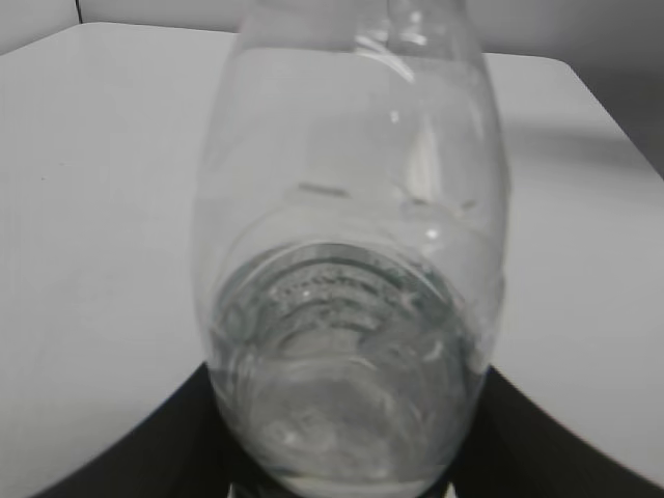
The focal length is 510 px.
Is the point at <7, 358> less than 24 cm from the camera?
[A] No
[B] Yes
[B] Yes
Is the point at <623, 400> less than 37 cm from the camera?
[A] Yes
[B] No
[A] Yes
Is the point at <647, 214> less than 50 cm from the camera?
[A] Yes
[B] No
[A] Yes
Is the point at <77, 163> less than 13 cm from the camera?
[A] Yes
[B] No
[B] No
